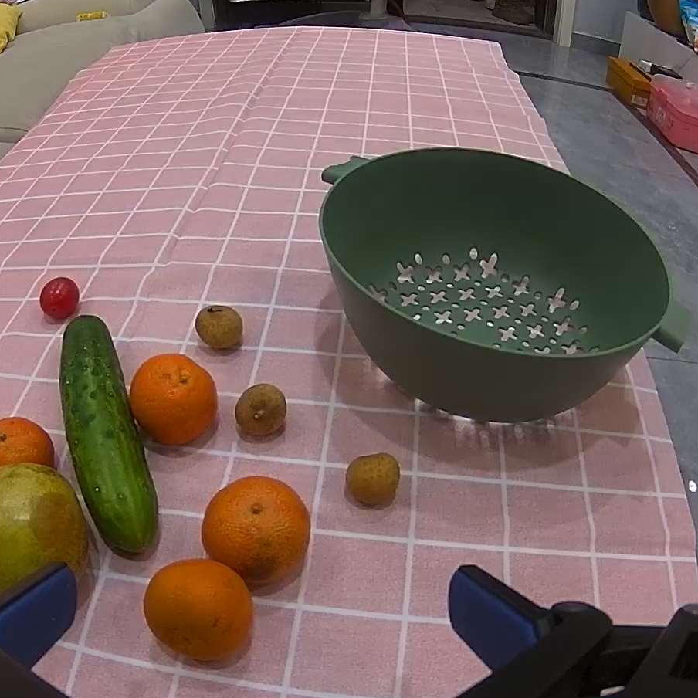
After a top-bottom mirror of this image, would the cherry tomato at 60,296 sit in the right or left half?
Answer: left
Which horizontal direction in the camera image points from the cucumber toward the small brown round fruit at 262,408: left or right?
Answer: right
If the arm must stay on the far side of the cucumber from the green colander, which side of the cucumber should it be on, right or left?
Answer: left
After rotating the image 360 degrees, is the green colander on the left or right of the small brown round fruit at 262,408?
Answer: right
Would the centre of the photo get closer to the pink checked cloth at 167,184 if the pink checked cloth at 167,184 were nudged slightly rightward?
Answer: yes
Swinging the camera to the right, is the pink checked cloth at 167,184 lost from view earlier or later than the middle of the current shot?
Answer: earlier
